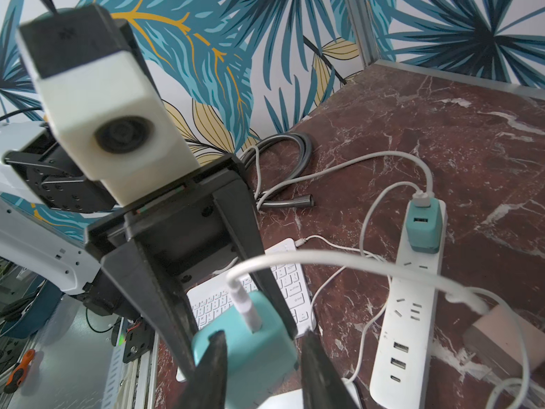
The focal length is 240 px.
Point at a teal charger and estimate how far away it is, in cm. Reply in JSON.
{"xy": [262, 353], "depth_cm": 10.0}
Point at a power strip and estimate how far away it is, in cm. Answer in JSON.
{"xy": [398, 385], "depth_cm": 21.8}
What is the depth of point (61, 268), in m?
0.38
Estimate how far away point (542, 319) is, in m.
0.21
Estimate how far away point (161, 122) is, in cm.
8.5
